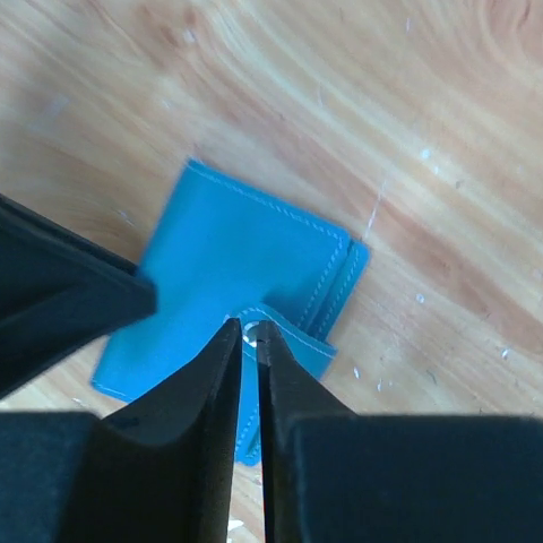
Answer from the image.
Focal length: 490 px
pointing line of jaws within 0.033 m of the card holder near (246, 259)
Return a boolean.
true
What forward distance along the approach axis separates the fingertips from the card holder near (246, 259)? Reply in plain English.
Only counting the approach direction, the card holder near (246, 259) is forward of the fingertip plane by 0.044 m.
